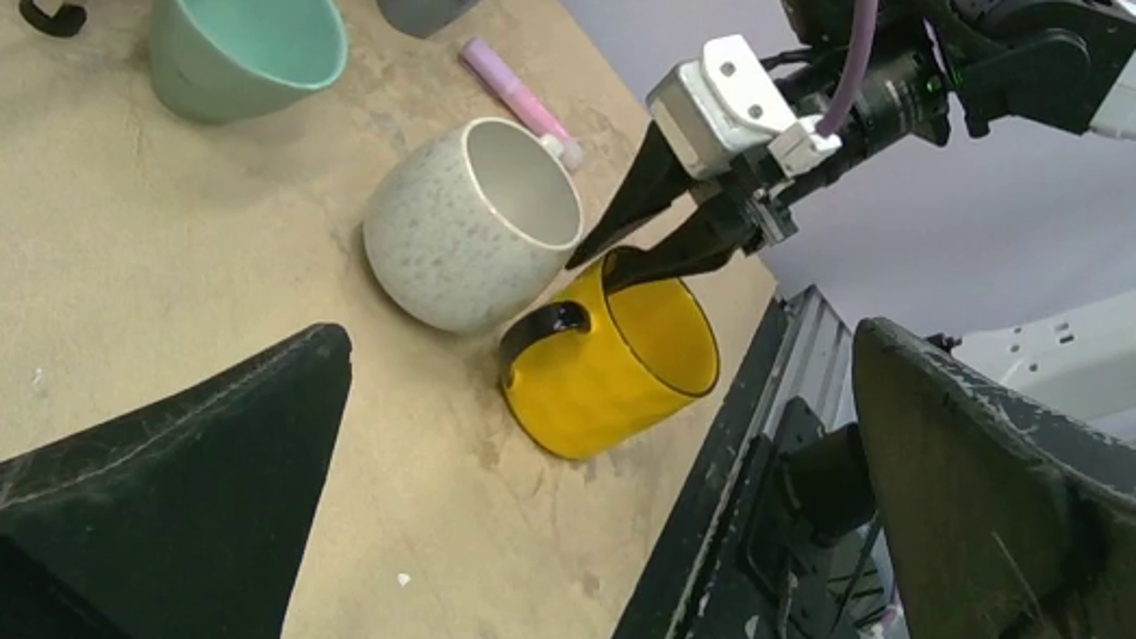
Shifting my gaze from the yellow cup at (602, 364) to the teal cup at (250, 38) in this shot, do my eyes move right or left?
Left.
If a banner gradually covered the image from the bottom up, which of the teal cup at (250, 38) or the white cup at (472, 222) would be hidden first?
The white cup.
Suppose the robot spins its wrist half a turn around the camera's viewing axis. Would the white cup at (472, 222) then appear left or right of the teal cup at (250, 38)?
Left.
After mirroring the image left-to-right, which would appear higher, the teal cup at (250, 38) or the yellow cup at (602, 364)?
The teal cup.
